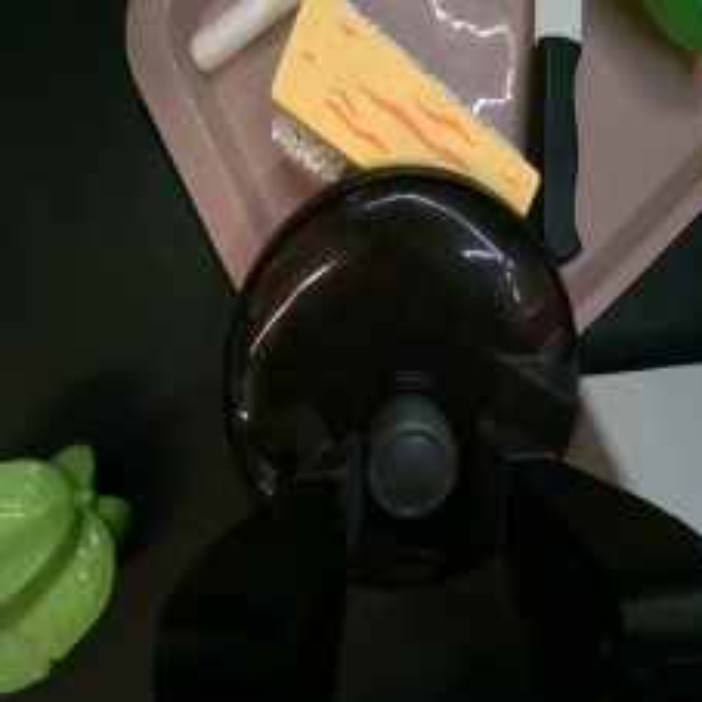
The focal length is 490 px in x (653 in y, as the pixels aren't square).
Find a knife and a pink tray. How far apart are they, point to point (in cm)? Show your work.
Knife: at (558, 44), depth ≈ 15.9 cm
Pink tray: at (660, 137), depth ≈ 17.8 cm
Difference across the image ≈ 4.7 cm
Depth difference = 17.8 − 15.9 = 1.9 cm
Distance = √(difference across the image² + depth difference²) = √(4.7² + 1.9²) = 5.1 cm
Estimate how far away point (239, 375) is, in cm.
14.2
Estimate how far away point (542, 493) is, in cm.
9.9
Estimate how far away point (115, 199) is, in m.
0.16
